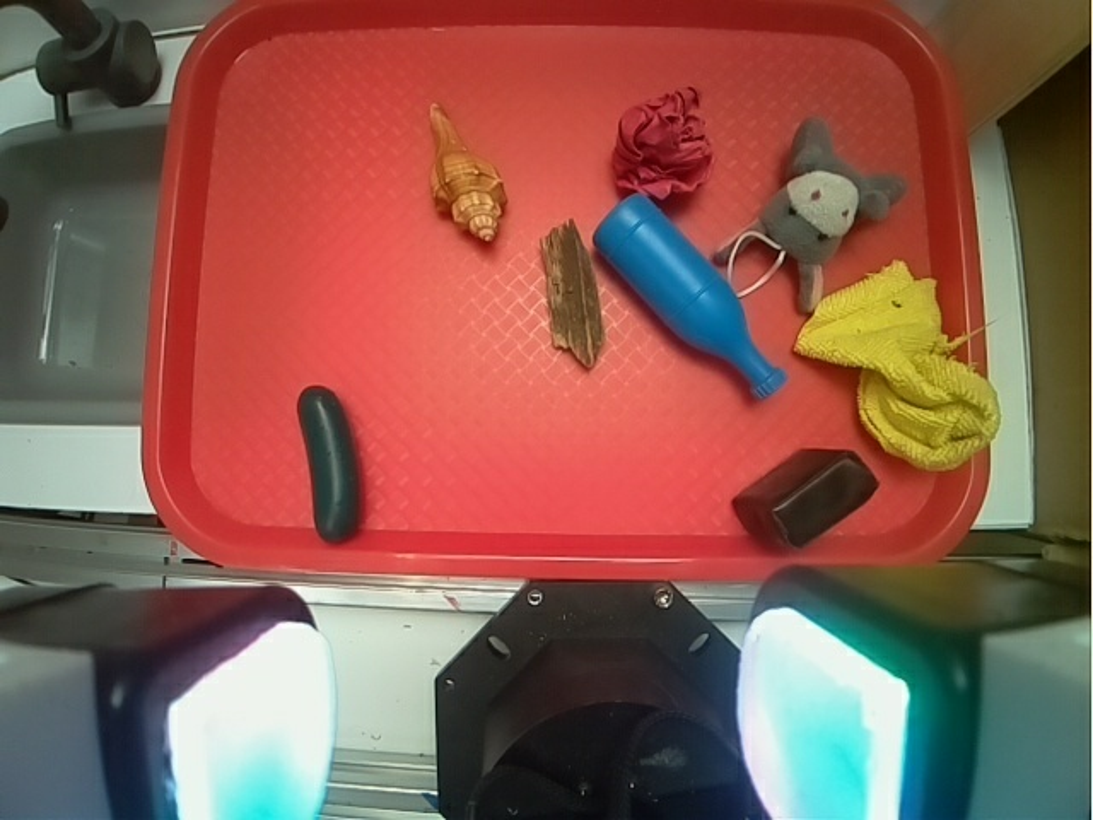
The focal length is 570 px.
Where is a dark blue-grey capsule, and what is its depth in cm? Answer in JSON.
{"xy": [328, 462], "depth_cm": 26.1}
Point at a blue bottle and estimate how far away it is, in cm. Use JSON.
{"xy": [687, 296], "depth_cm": 25.7}
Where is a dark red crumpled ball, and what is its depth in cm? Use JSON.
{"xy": [663, 142], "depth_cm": 25.0}
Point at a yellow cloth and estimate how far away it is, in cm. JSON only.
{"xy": [905, 368], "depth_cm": 24.3}
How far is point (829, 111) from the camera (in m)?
0.290
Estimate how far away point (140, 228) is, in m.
0.297
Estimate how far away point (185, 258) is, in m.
0.285
